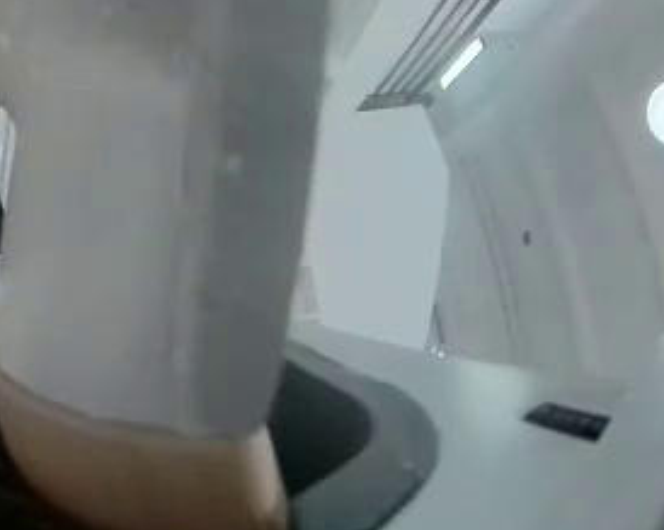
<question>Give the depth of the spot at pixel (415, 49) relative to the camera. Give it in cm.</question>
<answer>327 centimeters</answer>
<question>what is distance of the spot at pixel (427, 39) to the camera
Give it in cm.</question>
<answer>316 centimeters</answer>
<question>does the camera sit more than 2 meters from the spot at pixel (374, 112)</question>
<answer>yes</answer>
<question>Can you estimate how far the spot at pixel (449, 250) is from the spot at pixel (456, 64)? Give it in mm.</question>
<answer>2318 millimeters</answer>
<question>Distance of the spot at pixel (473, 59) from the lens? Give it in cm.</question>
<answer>421 centimeters</answer>
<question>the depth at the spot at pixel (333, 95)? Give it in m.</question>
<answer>3.36 meters</answer>
